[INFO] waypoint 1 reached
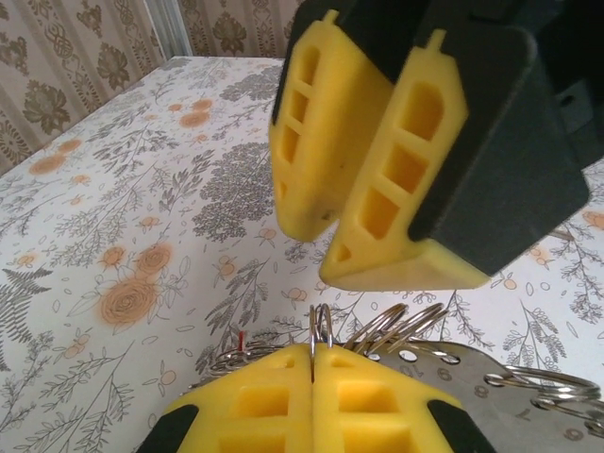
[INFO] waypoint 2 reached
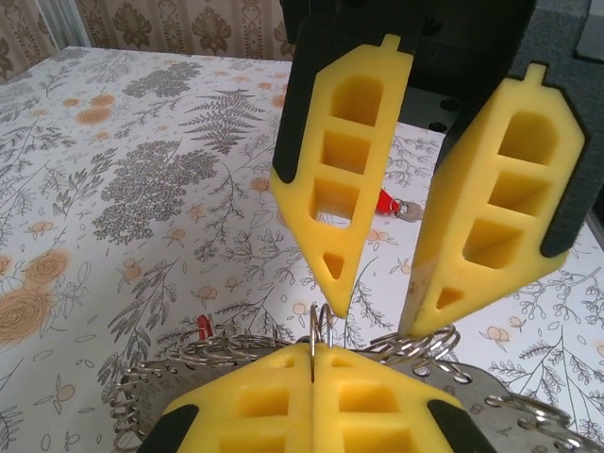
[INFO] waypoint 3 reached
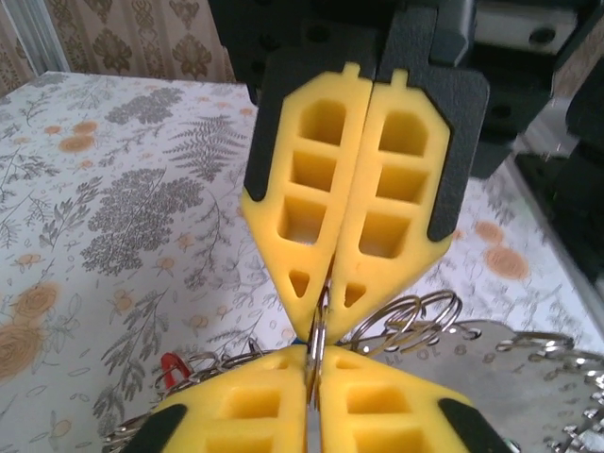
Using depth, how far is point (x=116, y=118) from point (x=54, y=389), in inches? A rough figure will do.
Approx. 15 inches
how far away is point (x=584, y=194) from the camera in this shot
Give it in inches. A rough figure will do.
Approx. 14 inches
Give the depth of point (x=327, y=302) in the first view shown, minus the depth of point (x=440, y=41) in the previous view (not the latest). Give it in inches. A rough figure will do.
6 inches
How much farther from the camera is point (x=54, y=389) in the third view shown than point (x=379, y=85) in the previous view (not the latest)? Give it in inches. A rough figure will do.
6 inches
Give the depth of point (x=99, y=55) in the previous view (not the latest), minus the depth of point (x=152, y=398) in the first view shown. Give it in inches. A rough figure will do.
14 inches
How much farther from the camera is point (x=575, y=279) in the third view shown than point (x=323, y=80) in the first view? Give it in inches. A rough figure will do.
9 inches
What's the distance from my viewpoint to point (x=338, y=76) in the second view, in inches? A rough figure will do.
Approx. 3 inches
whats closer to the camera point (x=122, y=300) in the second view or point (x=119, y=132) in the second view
Point (x=122, y=300) in the second view
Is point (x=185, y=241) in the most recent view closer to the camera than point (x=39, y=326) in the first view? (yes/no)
No
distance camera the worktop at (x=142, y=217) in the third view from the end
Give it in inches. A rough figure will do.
Approx. 14 inches
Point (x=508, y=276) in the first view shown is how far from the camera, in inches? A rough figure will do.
Approx. 10 inches
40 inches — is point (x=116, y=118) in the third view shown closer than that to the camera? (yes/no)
Yes
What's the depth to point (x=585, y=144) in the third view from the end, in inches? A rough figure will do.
Approx. 3 inches
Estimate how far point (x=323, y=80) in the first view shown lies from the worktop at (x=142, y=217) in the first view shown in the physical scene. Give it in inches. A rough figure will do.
Approx. 12 inches
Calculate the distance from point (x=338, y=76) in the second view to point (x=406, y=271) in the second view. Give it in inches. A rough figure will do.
Approx. 9 inches
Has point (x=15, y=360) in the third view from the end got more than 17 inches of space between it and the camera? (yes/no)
No
